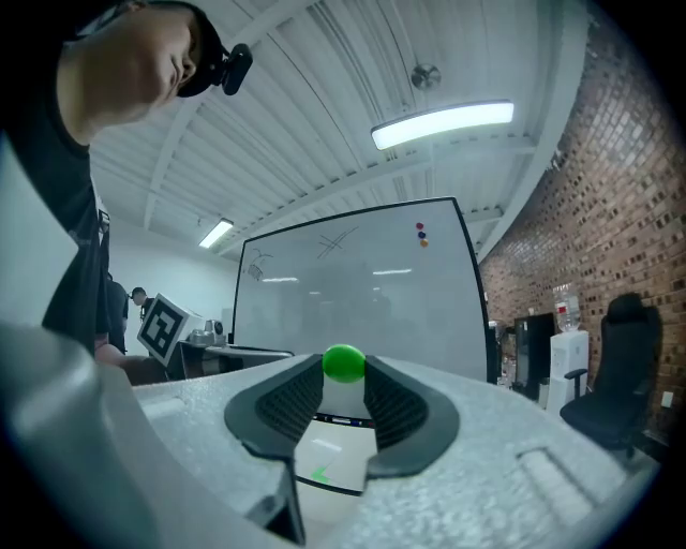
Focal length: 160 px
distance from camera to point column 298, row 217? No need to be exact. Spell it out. Two hundred fifty-nine centimetres.
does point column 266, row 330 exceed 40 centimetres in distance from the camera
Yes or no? Yes.
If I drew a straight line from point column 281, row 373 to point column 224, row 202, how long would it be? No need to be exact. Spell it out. Two hundred ninety centimetres.
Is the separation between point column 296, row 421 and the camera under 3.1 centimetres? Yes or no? No.
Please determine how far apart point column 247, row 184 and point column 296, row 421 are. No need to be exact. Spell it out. Two hundred fifty centimetres.
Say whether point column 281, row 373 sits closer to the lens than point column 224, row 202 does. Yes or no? Yes.
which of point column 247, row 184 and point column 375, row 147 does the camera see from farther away Point column 247, row 184.
